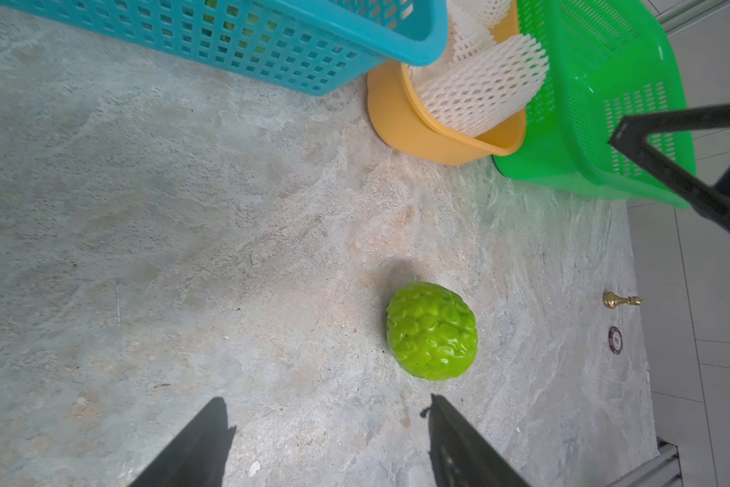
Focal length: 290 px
gripper opening for the fruit near 430,320	66 millimeters.
the blue basket near 303,37 camera range	173 millimeters.
3D distance between the green basket near 614,73 and the fruit near 430,320	555 millimeters.
